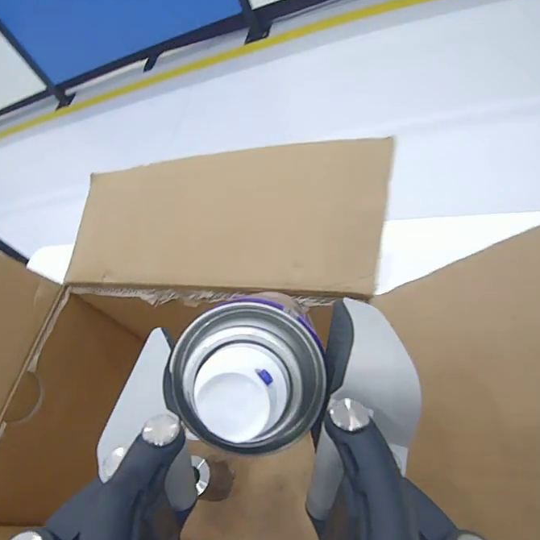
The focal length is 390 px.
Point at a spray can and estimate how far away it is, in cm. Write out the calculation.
Pixel: (247, 366)
Endpoints: (171, 396), (323, 358)
Span in pixels = sqrt((323 - 171)**2 + (396 - 358)**2) = 157 px
True span ~ 3.9 cm
Distance from the camera = focal length * true span / span in pixels = 390 * 3.9 / 157 = 9.7 cm
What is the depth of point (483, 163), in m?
1.24
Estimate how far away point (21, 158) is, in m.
2.49
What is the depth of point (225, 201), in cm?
32.3
